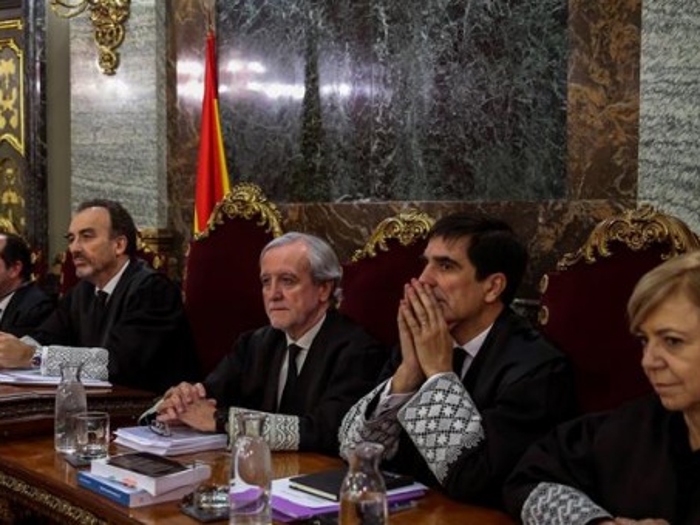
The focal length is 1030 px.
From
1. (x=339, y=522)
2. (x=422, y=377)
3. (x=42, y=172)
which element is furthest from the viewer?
(x=42, y=172)

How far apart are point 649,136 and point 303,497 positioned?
1691 millimetres

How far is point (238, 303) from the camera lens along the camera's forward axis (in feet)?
12.3

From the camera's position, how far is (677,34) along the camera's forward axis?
3005 mm

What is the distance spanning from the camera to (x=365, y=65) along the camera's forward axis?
13.3 feet

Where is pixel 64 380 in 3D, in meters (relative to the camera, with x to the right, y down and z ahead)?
(-0.71, 0.29, 2.53)

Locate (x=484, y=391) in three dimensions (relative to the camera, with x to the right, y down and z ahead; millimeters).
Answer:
(303, 291, 2350)

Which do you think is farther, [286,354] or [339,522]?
[286,354]

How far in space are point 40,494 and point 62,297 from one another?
191 cm

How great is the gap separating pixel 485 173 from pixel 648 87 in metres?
0.77

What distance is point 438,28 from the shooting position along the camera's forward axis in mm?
3825

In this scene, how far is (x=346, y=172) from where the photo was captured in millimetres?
4148

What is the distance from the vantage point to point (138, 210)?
4925mm

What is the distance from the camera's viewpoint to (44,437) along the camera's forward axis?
268 cm

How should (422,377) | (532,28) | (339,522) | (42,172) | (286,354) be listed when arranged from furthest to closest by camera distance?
(42,172), (532,28), (286,354), (422,377), (339,522)

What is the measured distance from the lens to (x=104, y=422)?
242cm

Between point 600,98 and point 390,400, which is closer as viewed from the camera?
point 390,400

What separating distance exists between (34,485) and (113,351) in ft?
3.97

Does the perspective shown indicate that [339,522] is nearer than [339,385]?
Yes

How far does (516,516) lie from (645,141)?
1.50 meters

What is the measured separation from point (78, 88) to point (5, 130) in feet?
3.44

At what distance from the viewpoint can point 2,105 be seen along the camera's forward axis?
19.6 ft

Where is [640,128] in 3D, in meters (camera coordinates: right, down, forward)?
(0.86, -0.40, 3.12)
